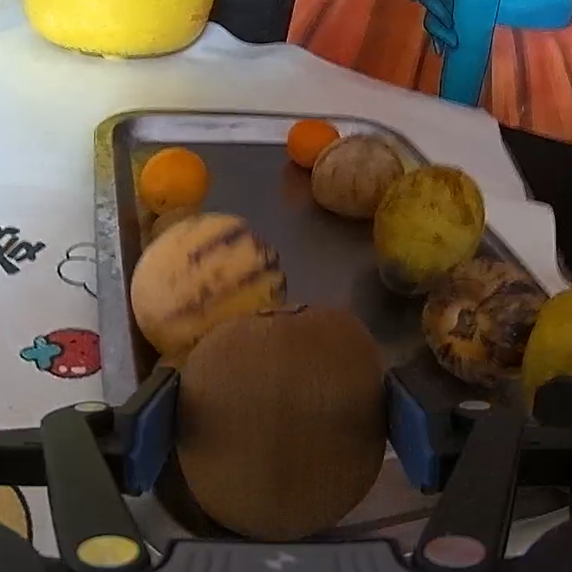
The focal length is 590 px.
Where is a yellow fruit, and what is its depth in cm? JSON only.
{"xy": [428, 223], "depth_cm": 25.2}
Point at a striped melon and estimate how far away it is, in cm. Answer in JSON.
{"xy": [201, 287], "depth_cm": 18.2}
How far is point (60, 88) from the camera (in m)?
0.41
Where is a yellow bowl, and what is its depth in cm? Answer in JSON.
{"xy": [117, 0], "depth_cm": 42.8}
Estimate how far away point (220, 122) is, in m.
0.38
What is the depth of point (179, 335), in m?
0.18
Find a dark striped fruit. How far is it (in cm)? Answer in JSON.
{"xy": [479, 323], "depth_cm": 20.9}
